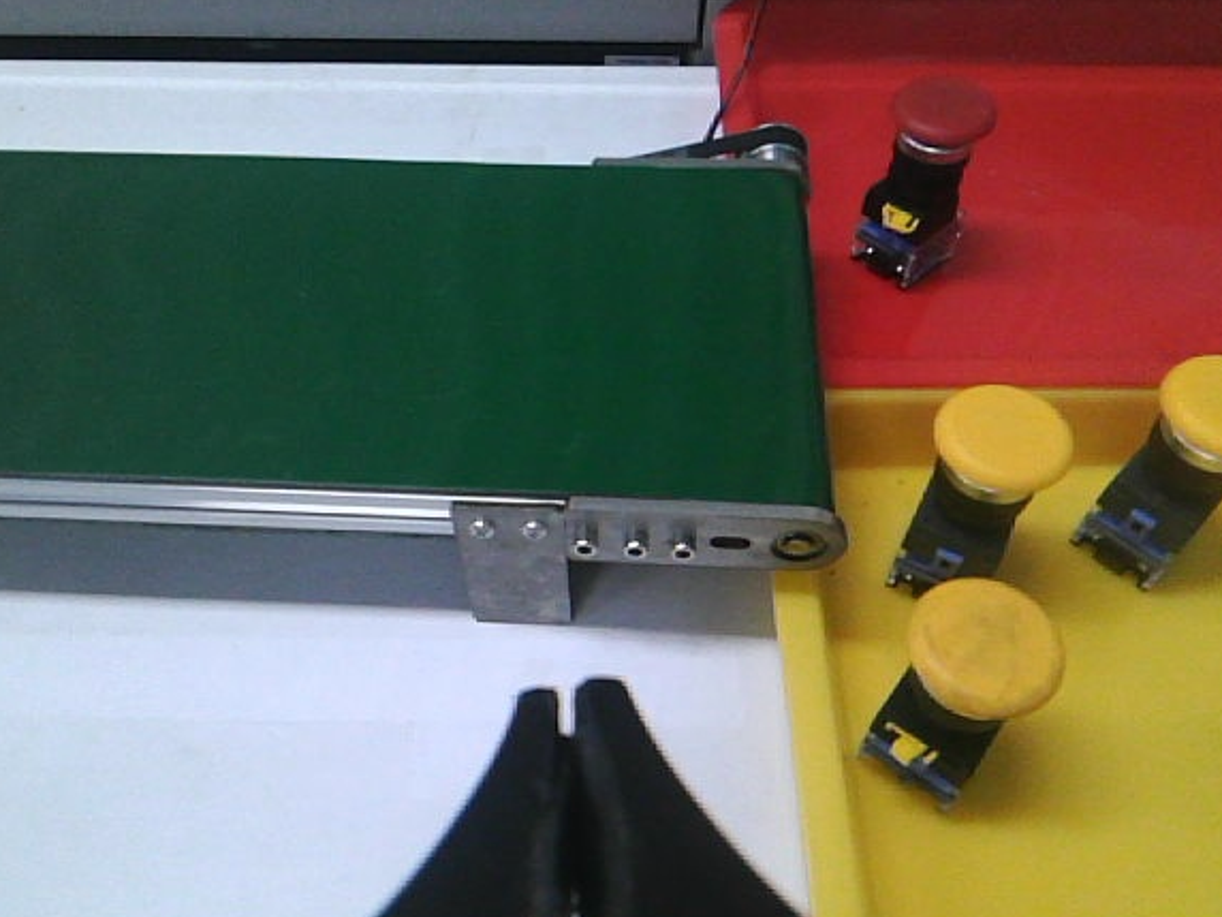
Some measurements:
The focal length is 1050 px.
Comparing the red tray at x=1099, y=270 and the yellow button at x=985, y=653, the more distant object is the red tray.
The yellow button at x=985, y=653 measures 1.5 in across.
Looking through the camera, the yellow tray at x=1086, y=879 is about 11.9 in away.
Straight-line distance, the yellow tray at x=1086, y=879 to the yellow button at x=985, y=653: 3.6 in.
